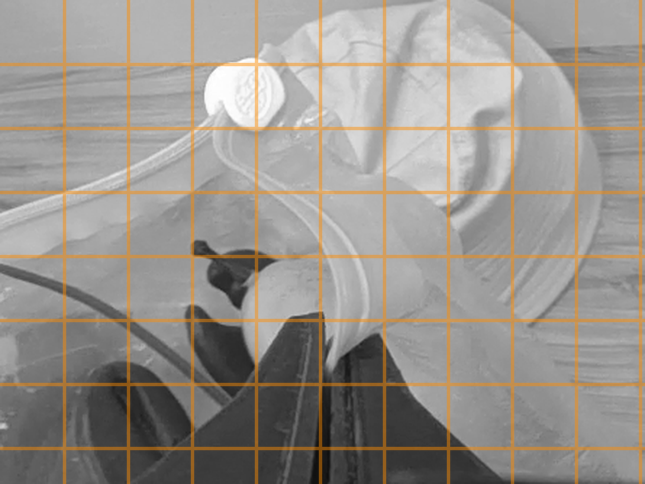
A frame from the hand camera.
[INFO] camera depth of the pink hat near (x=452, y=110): 53 centimetres
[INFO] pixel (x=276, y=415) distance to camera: 10 centimetres
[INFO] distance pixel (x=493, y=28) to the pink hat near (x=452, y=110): 7 centimetres
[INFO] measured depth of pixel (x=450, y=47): 53 centimetres
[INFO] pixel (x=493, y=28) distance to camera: 56 centimetres
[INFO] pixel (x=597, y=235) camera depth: 61 centimetres
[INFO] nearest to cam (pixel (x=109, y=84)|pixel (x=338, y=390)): pixel (x=338, y=390)
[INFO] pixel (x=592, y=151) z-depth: 63 centimetres
